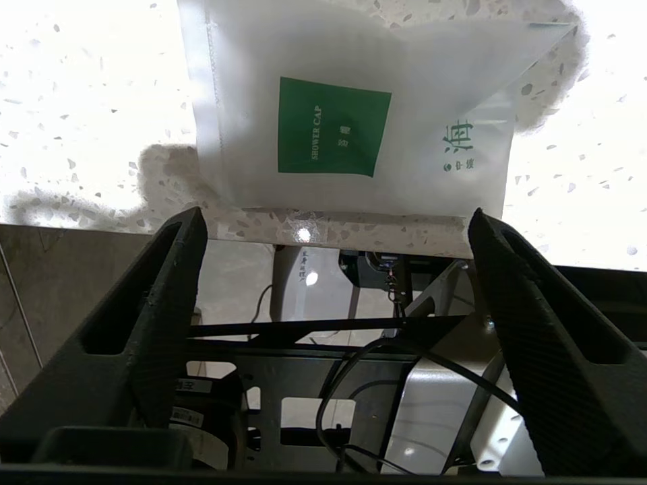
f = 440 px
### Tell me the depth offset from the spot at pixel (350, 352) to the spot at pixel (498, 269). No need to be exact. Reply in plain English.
Depth difference is -7 inches.

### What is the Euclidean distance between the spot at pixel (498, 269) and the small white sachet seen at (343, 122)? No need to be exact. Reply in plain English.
It comes to 2 inches.

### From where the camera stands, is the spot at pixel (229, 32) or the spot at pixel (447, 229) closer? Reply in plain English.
the spot at pixel (229, 32)

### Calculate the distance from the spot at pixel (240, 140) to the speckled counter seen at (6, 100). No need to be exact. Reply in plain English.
I get 3 inches.

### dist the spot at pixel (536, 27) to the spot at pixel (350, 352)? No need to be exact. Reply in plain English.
Somewhere around 9 inches.

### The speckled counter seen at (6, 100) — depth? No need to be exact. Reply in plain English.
Its depth is about 5 inches.

